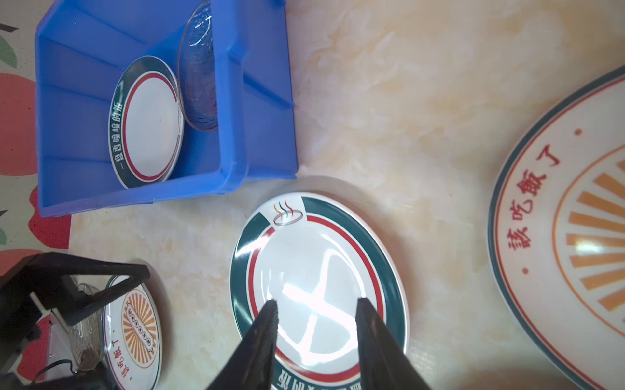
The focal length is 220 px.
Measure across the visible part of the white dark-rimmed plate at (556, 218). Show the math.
Actual size ≈ 13.7 cm
Edges: (556, 106), (556, 365)
Size in pixels = 365 − 106 = 259 px
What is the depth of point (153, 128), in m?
0.310
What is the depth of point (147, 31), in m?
0.299
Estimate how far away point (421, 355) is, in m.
0.170
